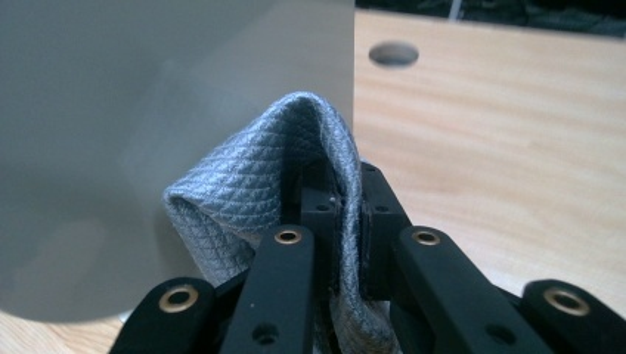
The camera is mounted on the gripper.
How far from the camera would you say the folded grey textured cloth at 251,192 is (cm)? Answer: About 9.1 centimetres
How far from the camera would you say the point at 473,211 is (cm)? Answer: About 20.1 centimetres
How far from the camera would you say the point at 371,285 is (cm)? Answer: About 8.0 centimetres
How far from the camera would you say the point at 46,337 is (cm)? Answer: About 17.5 centimetres
How far from the camera would you say the point at 439,73 is (cm)? Answer: About 29.6 centimetres
